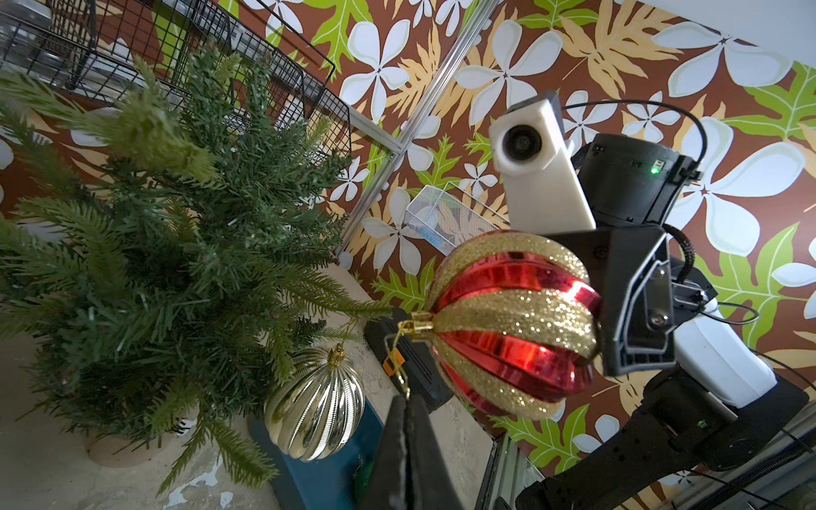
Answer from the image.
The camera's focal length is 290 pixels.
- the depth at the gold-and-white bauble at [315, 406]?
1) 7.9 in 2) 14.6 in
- 1
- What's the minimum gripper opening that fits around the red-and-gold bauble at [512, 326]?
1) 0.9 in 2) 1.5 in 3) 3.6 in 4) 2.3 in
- 4
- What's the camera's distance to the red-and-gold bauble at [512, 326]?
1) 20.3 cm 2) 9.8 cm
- 2
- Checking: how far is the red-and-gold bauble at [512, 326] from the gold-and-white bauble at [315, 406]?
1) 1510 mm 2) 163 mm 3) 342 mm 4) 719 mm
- 2
